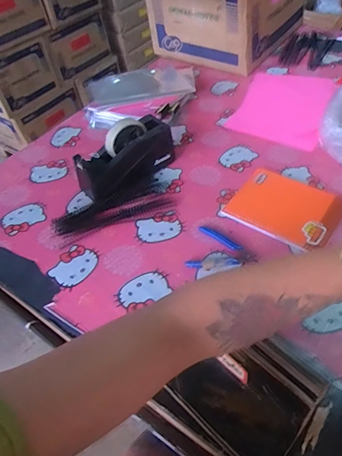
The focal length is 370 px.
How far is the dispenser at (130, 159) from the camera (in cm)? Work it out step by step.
Endpoints: (79, 187), (168, 125)
Real size: about 21.9 cm
Size in pixels = sqrt((168 - 79)^2 + (187 - 125)^2) = 108 px
Depth = focal length * real size / size in pixels = 370 * 21.9 / 108 = 75.0 cm
